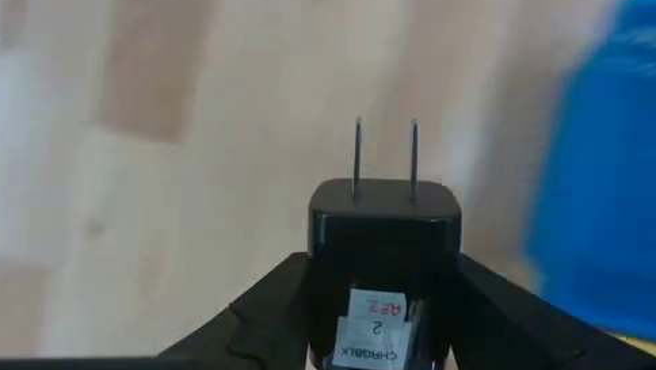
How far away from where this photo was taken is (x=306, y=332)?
0.091m

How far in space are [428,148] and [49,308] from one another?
8.05 inches

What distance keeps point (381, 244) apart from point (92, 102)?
0.186 metres

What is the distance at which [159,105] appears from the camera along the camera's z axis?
21.3 cm

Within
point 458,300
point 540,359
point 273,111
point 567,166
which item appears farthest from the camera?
point 273,111

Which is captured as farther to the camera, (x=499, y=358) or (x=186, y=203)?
(x=186, y=203)

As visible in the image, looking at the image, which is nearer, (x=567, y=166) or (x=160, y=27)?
(x=567, y=166)

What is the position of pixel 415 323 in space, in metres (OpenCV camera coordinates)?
(0.018, 0.029, 0.090)

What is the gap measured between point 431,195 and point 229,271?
0.142 metres

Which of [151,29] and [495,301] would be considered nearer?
[495,301]

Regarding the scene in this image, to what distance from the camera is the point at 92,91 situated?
0.214 m

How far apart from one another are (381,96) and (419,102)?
18 mm

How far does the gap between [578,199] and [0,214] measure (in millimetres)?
280

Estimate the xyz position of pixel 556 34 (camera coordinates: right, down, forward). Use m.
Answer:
(0.105, -0.069, 0.201)

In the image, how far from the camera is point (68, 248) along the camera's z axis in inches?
8.59

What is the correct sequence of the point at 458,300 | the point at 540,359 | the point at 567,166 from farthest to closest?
1. the point at 567,166
2. the point at 458,300
3. the point at 540,359

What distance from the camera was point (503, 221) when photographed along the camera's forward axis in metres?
0.205

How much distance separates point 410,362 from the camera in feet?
0.302

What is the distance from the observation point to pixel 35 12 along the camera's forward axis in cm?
21.4

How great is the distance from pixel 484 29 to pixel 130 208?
0.620ft

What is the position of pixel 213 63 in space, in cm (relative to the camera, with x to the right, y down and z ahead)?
(-5.4, -5.8, 21.0)

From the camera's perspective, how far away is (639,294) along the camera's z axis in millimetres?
198

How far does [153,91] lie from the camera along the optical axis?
0.213 metres
